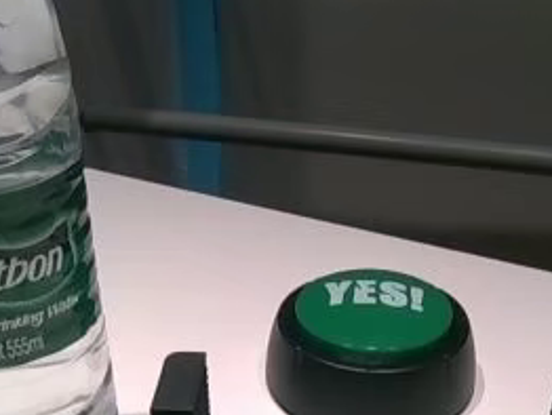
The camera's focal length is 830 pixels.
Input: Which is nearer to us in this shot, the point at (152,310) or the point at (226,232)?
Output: the point at (152,310)
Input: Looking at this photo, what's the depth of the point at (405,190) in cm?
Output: 94.5 centimeters
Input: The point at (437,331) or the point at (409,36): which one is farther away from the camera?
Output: the point at (409,36)
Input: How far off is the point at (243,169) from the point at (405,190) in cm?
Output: 20.4 centimeters
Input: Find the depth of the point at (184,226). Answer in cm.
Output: 50.9 centimeters
